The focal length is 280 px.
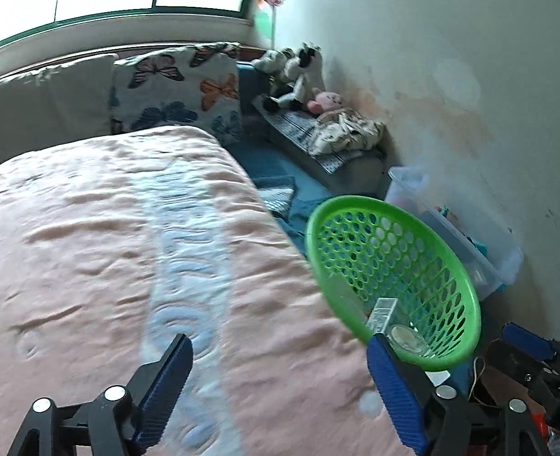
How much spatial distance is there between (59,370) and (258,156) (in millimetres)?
1096

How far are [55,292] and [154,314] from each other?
0.346 ft

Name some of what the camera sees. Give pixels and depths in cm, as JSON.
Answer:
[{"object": "pink bed blanket", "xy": [98, 274], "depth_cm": 21.7}]

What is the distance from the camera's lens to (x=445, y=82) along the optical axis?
0.752 meters

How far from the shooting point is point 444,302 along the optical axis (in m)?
0.365

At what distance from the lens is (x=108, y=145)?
0.399 metres

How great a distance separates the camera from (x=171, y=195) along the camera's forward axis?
1.094 ft

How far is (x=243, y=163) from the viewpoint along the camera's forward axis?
1086mm

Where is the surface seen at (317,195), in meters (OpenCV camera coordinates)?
(0.137, -0.121, 0.999)

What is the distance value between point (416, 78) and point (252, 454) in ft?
3.729

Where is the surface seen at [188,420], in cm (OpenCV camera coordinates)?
(-6.3, 12.8, 14.7)

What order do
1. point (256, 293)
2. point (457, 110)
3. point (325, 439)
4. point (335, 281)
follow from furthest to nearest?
point (457, 110) → point (335, 281) → point (256, 293) → point (325, 439)

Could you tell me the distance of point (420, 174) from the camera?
2.677 feet

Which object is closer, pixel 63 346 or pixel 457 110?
pixel 63 346

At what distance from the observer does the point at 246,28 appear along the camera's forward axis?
5.287 feet

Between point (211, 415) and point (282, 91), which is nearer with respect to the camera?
point (211, 415)

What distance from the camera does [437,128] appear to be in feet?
2.728

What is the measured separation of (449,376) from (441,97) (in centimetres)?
87.9
